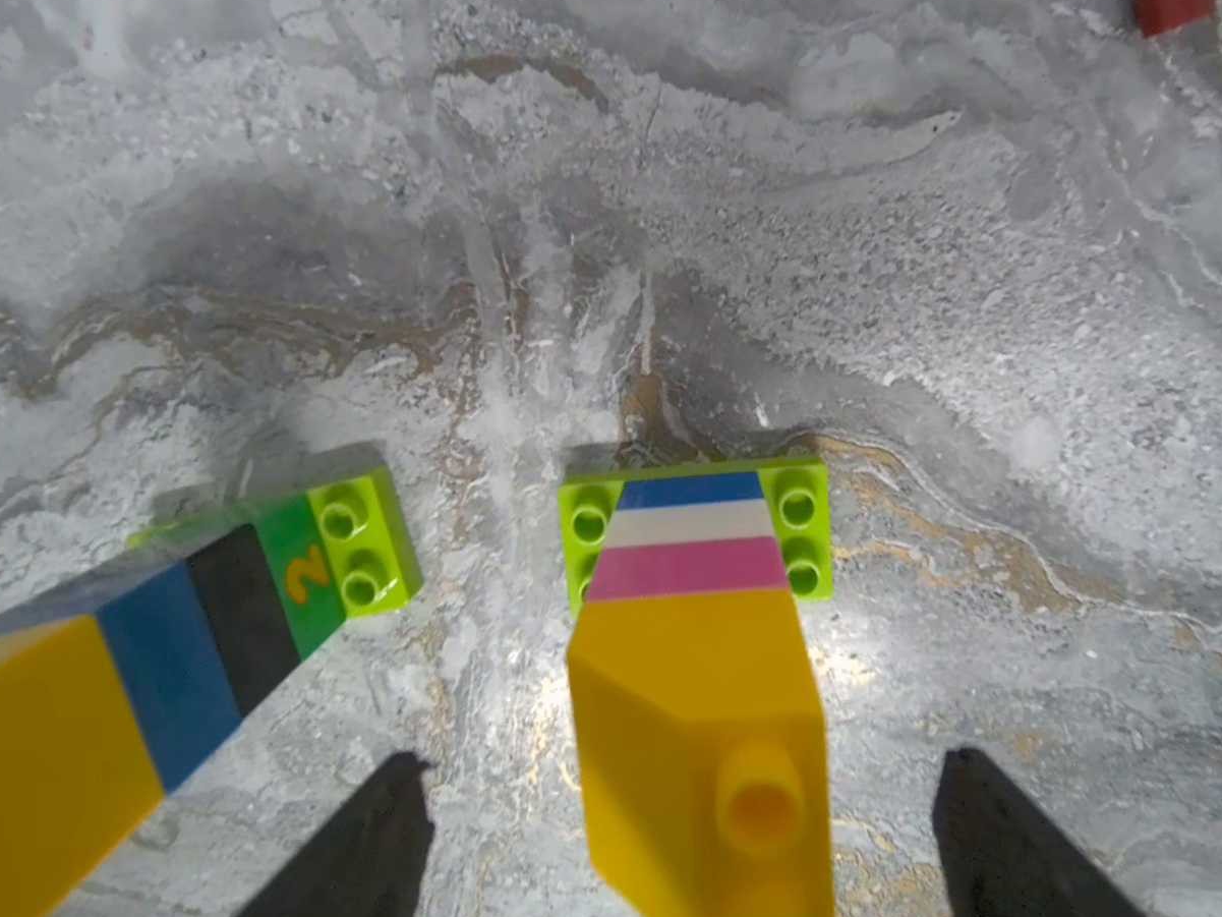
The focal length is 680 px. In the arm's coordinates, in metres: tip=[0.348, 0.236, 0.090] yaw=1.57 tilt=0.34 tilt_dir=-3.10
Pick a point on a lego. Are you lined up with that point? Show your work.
Lego: at (701, 759)
Going straight down, the gripper lands at: (694, 793)
Error right in the image ~ 0.001 m
Error up in the image ~ 0.018 m
Image right, in the arm's axes = (cos(yaw), sin(yaw)) = (cos(1.57), sin(1.57)) = (0.001, 1.000)
Image up, in the arm's axes = (-sin(yaw), cos(yaw)) = (-1.000, 0.001)
Move = error right * image right + error up * image up = 0.001 * (0.001, 1.000) + 0.018 * (-1.000, 0.001) = (-0.018, 0.001) m
Target = tip + move = (0.348, 0.236) + (-0.018, 0.001) = (0.330, 0.237) m
Length of the move = sqrt((-0.018)**2 + 0.001**2) = 0.018 m
Lined up (within 0.02 m)? 0.018 < 0.02, so yes
